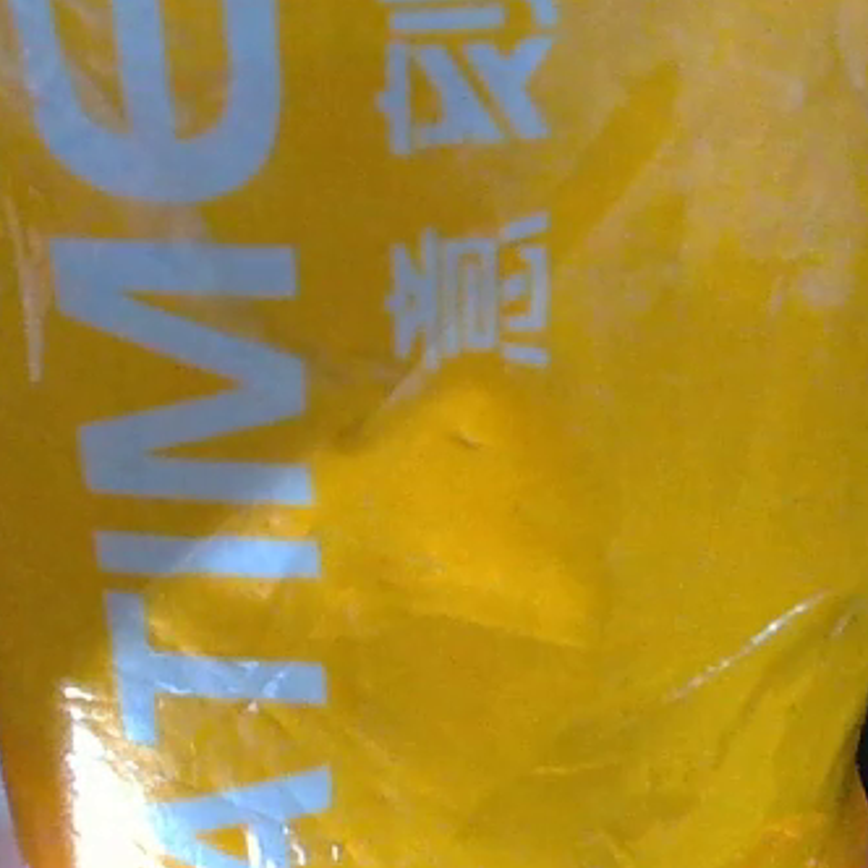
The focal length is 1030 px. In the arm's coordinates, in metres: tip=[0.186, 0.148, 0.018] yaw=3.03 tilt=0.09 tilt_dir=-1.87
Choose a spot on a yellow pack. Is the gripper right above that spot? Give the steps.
Yellow pack: at (448, 139)
Where the gripper would land: (367, 712)
Offset right in the picture: about 0.006 m
Offset up in the picture: about 0.054 m
Picture right, in the arm's axes = (cos(yaw), sin(yaw)) = (cos(3.03), sin(3.03)) = (-0.994, 0.111)
Picture up, in the arm's axes = (-sin(yaw), cos(yaw)) = (-0.111, -0.994)
Move = offset right * picture right + offset up * picture up = 0.006 * (-0.994, 0.111) + 0.054 * (-0.111, -0.994) = (-0.012, -0.053) m
Goal = tip + move = (0.186, 0.148) + (-0.012, -0.053) = (0.174, 0.095) m
Distance to move = sqrt((-0.012)^2 + (-0.053)^2) = 0.054 m
Lined up (within 0.02 m)? 0.054 >= 0.02, so no
